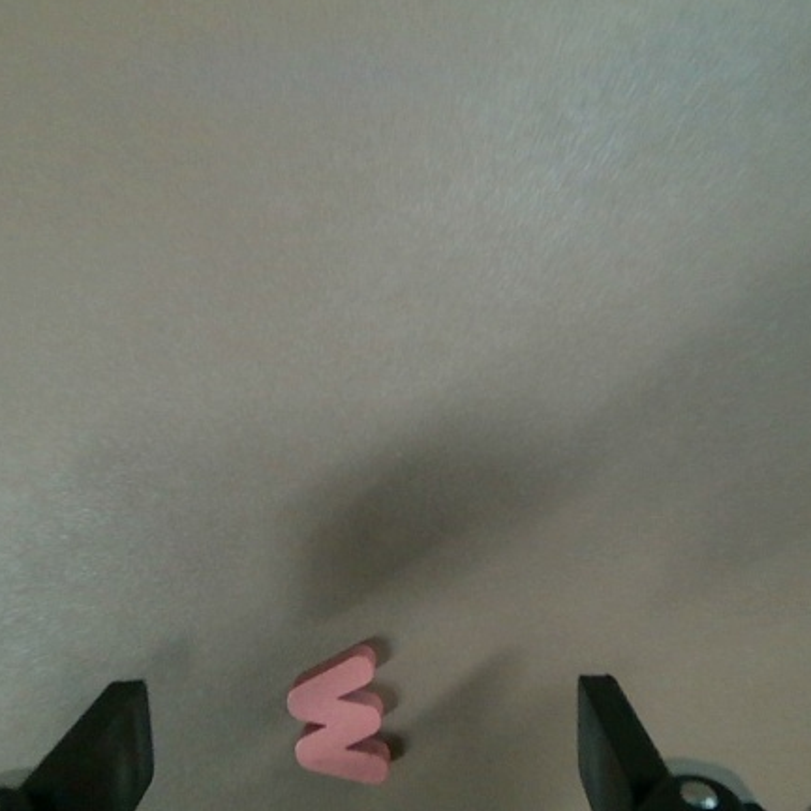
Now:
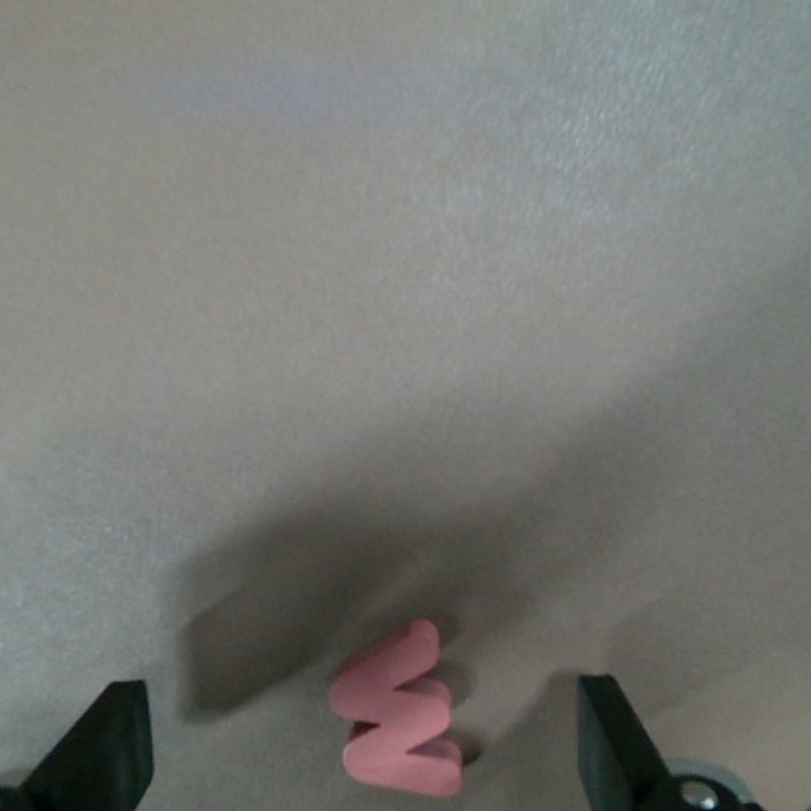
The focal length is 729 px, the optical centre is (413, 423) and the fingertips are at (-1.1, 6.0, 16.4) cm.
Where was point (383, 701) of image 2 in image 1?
[329, 707]
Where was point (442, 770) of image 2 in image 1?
[373, 763]
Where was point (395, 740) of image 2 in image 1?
[337, 738]
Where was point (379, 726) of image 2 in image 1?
[325, 726]
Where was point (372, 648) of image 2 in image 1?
[323, 665]
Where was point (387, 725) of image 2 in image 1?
[331, 726]
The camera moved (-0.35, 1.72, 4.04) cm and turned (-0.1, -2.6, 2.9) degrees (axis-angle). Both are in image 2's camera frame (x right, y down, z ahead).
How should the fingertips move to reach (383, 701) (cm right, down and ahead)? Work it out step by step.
Same point in image 1: (329, 707)
Lens distortion: small
Corrected for the turn = (329, 707) rotated by (0.1, 2.6, -2.9) degrees = (377, 708)
Shift in y = 708 - 701 = 7 px, too small to triangulate
Depth by eye ~ 14.8 cm
Right of the camera = (x - centre x) * depth / focal length = (383 - 413) * 14.8 / 729 = -0.6 cm
Down from the camera = (y - centre y) * depth / focal length = (701 - 423) * 14.8 / 729 = 5.6 cm
From the fingertips = (right, down, depth) - fingertips = (-0.6, 5.6, 14.8) - (-1.1, 6.0, 16.4) = (0.5, -0.4, -1.6) cm
Between the fingers? yes
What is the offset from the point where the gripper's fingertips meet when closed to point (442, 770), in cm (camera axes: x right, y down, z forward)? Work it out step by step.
Same point in image 1: (373, 763)
Lens distortion: small
Corrected for the turn = (373, 763) rotated by (0.1, 2.6, -2.9) degrees = (423, 762)
Shift in x = 423 - 442 = -19 px
Pixels from centre = 423 - 413 = 10 px
Depth = (focal length * move right - pixels from centre * move ahead) / shift = (729 * (-0.35) - 10 * 4.04) / (-19) = (-255.15 - 40.4) / (-19) = -295.55 / (-19) = 15.6 cm
Right of the camera = (x - centre x) * depth / focal length = (442 - 413) * 15.6 / 729 = 0.6 cm
Down from the camera = (y - centre y) * depth / focal length = (770 - 423) * 15.6 / 729 = 7.4 cm
From the fingertips = (right, down, depth) - fingertips = (0.6, 7.4, 15.6) - (-1.1, 6.0, 16.4) = (1.7, 1.4, -0.8) cm
Between the fingers? maybe
